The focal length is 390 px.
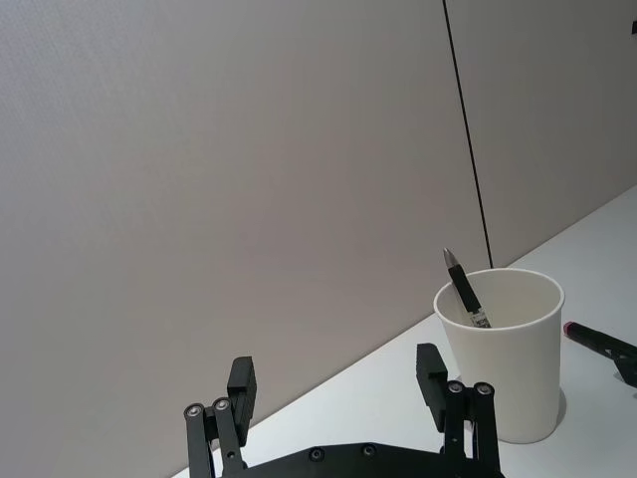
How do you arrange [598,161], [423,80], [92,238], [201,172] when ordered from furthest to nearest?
[598,161] → [423,80] → [201,172] → [92,238]

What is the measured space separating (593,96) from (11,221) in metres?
0.747

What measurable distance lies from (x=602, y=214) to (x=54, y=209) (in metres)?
0.733

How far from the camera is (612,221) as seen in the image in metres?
0.594

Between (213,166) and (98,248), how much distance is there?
4.57 inches

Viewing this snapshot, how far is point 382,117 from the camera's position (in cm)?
42.9

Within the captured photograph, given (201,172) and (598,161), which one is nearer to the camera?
(201,172)

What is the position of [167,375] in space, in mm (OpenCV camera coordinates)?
(-139, 129, 354)

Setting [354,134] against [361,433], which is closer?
[361,433]

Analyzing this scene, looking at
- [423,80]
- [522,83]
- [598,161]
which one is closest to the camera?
[423,80]

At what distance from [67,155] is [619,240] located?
657mm

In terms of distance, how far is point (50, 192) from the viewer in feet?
0.966

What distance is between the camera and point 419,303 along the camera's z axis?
1.609 ft

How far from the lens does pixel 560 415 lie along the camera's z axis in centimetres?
31.4

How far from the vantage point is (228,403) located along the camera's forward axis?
0.506 feet

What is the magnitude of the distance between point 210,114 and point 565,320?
0.418 metres

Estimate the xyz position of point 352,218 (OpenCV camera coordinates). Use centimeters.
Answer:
(3.4, -1.6, 42.8)

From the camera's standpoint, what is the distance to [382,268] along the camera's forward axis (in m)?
0.456

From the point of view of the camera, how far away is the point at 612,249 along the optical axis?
521mm

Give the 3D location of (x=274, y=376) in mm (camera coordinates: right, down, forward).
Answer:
(-49, 149, 405)

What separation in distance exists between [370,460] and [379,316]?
13.78 inches

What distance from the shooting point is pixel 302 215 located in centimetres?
39.8

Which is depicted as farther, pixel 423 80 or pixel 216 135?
pixel 423 80
